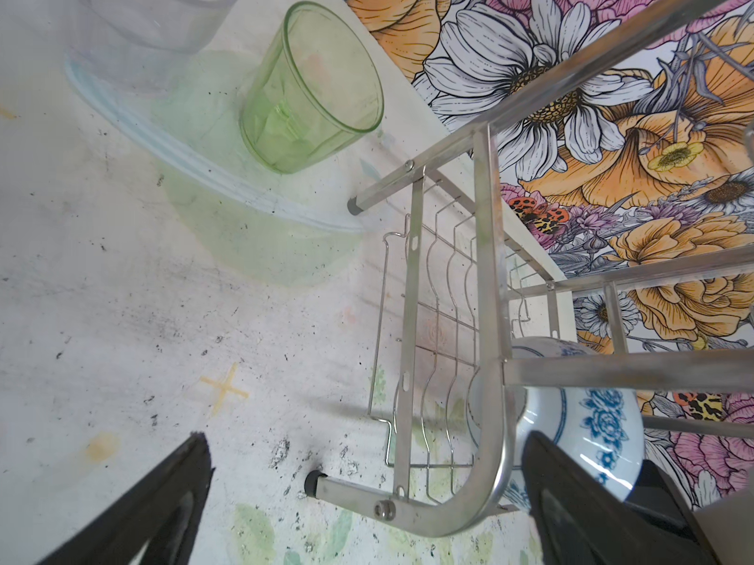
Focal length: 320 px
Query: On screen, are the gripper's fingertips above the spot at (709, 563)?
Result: Yep.
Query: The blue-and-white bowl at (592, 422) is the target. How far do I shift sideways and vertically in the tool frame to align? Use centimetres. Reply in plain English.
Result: Move 13.0 cm to the right and 6.6 cm down.
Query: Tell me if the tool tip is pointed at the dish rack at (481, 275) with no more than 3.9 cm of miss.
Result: nope
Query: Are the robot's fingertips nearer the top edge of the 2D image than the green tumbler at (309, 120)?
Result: Nope.
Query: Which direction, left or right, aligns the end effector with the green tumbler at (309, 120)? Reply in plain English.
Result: The answer is left.
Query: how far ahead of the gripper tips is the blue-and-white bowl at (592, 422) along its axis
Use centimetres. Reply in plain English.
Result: About 6.4 cm.
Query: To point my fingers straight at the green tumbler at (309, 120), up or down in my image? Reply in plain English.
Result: The gripper should go up.
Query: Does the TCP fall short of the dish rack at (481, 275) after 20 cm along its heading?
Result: nope
